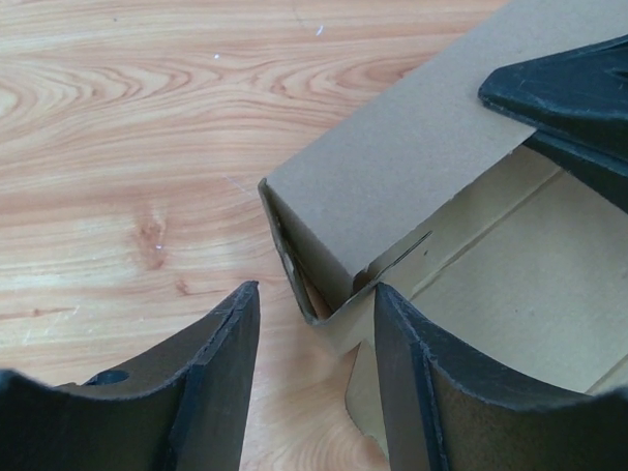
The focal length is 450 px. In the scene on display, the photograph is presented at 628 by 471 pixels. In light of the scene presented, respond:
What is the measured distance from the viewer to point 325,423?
21.7 cm

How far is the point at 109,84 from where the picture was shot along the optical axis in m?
0.265

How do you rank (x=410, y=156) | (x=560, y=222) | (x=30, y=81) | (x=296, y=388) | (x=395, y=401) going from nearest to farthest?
(x=395, y=401) < (x=410, y=156) < (x=296, y=388) < (x=560, y=222) < (x=30, y=81)

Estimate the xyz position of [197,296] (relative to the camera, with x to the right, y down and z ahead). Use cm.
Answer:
(-6.1, 3.2, 23.4)

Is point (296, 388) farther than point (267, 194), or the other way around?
point (296, 388)

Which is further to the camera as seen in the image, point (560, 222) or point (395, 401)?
point (560, 222)

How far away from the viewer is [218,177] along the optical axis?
0.819ft

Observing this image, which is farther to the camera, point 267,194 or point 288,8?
point 288,8

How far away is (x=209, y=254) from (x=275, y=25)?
0.146 meters

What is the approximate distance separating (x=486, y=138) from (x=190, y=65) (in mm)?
192

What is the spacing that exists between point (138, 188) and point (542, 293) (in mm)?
225

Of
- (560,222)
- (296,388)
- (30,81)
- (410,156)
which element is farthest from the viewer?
(30,81)

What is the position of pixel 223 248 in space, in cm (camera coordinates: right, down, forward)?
(-4.8, 0.7, 24.0)

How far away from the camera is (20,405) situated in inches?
1.38

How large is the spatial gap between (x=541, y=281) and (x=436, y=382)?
0.188 m

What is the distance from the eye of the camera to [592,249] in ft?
0.779

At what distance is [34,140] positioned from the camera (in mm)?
256

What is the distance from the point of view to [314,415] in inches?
8.60

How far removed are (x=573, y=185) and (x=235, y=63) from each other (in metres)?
0.207

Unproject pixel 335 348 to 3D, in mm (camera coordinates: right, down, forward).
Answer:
(11, 57, 225)

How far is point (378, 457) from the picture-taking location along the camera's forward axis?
0.703 feet

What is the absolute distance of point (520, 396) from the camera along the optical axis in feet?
0.211

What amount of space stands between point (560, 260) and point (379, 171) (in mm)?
147
